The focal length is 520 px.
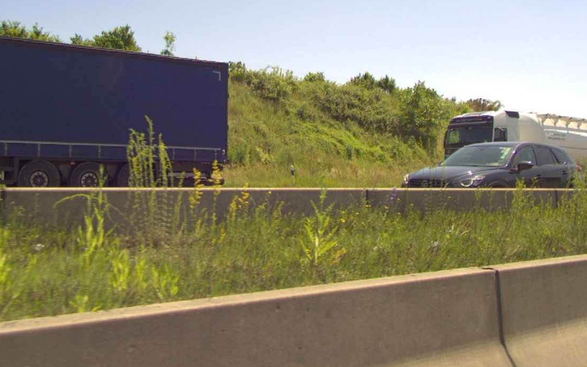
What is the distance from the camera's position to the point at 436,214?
5902 mm

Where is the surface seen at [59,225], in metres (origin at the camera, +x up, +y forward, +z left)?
(-0.30, 3.60, 1.68)

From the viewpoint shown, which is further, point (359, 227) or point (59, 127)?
point (59, 127)

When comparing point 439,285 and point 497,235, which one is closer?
point 439,285

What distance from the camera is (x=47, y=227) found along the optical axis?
138 inches

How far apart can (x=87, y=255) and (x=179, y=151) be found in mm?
12196

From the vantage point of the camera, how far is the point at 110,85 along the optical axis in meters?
13.7

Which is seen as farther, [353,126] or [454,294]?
[353,126]

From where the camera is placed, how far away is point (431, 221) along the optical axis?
547cm

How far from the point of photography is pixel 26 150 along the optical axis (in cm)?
1245

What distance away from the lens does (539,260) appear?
4.22 m

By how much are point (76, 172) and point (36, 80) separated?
8.53 feet

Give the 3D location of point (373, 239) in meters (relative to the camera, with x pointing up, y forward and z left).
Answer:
(-0.43, 4.38, -0.63)

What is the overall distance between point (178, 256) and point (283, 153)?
28.4 m

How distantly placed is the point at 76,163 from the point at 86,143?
0.80m

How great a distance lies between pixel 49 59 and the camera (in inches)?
503

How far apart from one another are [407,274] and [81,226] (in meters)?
2.24

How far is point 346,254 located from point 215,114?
1261 cm

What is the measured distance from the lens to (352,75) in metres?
53.7

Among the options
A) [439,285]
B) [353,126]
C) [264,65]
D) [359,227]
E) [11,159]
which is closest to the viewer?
[439,285]

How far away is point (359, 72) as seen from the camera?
178 feet

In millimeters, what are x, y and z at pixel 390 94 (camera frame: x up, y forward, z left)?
(7741, 48624, -8546)

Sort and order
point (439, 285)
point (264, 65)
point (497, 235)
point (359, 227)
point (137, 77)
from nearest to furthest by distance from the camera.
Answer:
point (439, 285)
point (359, 227)
point (497, 235)
point (137, 77)
point (264, 65)
